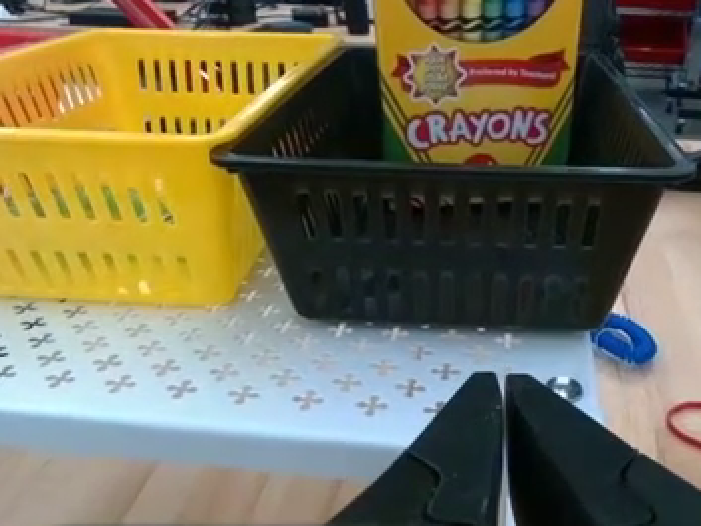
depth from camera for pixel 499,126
24.1 centimeters

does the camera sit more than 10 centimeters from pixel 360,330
yes

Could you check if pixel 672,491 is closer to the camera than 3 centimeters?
no

